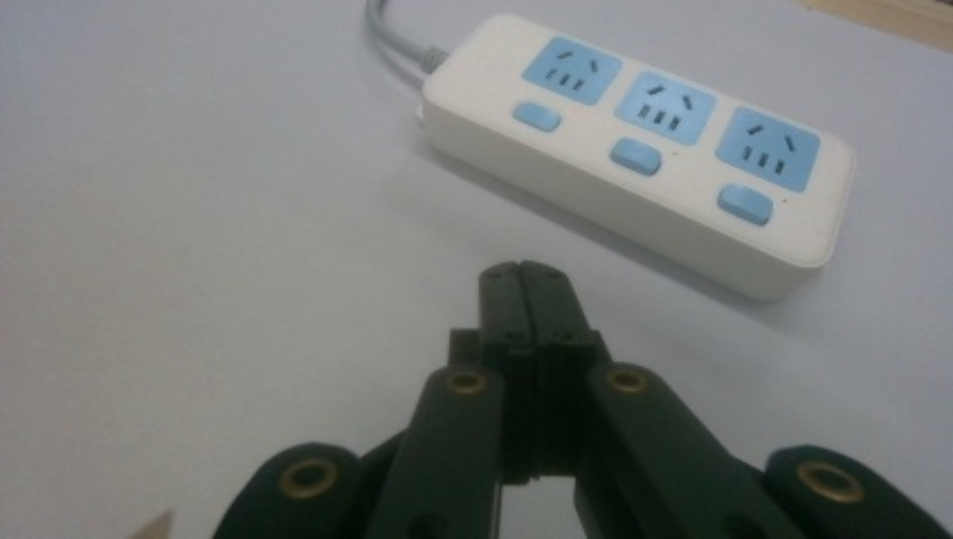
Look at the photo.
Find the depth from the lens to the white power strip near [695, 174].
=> 0.181 m
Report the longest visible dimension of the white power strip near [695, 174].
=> 0.163 m
